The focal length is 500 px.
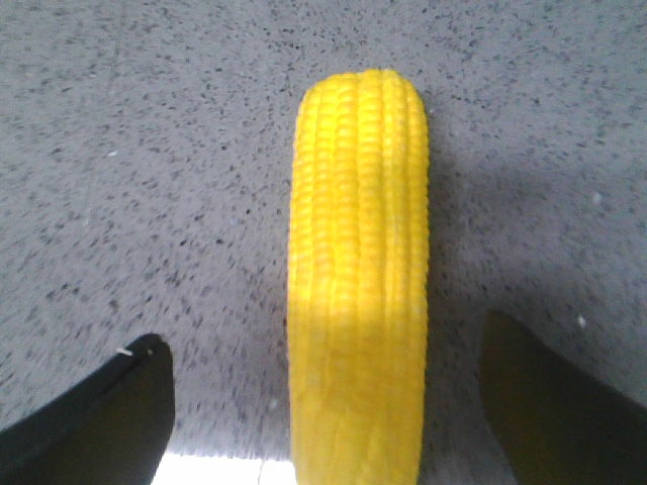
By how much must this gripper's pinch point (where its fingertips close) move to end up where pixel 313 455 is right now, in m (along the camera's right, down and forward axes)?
(-0.005, 0.037, 0.038)

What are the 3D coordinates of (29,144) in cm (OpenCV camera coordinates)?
(-13.0, -3.8, 22.5)

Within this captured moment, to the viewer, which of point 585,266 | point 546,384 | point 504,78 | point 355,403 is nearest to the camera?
point 546,384

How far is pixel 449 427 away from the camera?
192mm

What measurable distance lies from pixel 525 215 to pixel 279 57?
0.130 m

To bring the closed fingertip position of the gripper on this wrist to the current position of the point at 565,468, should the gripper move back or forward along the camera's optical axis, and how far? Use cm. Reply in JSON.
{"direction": "back", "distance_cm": 3.4}

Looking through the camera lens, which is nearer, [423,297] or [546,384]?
[546,384]

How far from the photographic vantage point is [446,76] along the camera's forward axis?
0.226 m

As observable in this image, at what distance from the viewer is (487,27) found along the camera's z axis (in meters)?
0.232

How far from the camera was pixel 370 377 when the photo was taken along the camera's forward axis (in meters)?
0.154

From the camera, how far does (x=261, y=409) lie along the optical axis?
7.69 inches

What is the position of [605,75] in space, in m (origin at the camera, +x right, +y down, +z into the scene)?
(0.127, -0.069, 0.224)

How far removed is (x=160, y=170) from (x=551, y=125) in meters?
0.173

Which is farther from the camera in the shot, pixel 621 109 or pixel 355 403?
pixel 621 109

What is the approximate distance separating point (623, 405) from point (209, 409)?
0.506 feet

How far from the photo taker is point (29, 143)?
225 millimetres

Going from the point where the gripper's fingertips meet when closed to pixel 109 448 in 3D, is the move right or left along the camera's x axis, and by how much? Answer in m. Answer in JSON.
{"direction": "left", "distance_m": 0.039}

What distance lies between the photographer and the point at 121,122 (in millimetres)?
226

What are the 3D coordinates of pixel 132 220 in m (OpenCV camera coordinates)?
(-0.081, -0.004, 0.215)

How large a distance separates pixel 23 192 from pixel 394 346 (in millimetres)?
174

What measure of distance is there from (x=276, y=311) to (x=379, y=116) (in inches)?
3.46

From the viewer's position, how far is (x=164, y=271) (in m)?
0.210

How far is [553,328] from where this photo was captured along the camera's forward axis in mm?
199

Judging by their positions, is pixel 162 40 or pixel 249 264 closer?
pixel 249 264

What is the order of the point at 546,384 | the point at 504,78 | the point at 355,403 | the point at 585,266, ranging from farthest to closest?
1. the point at 504,78
2. the point at 585,266
3. the point at 355,403
4. the point at 546,384

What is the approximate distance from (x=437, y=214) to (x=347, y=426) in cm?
9.8

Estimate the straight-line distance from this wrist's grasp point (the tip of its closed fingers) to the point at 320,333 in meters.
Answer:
0.043
